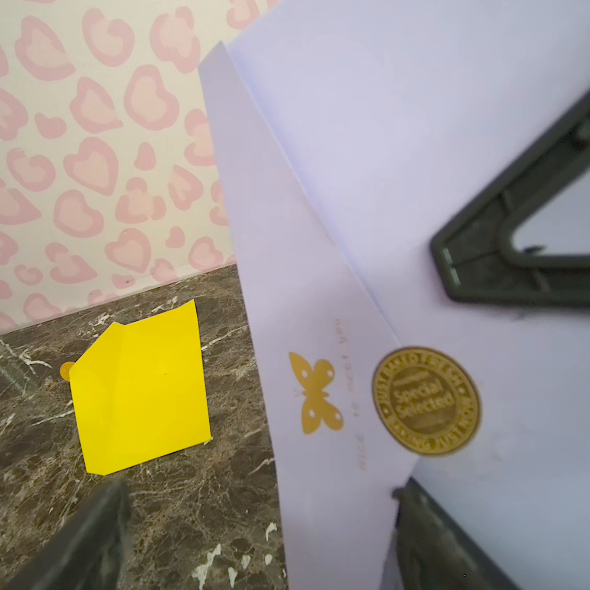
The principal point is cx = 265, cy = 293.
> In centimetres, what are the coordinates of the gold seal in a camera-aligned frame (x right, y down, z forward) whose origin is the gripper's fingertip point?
(3.9, -2.9, -1.5)
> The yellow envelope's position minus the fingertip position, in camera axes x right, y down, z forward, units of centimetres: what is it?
(-14.7, 4.2, 33.7)
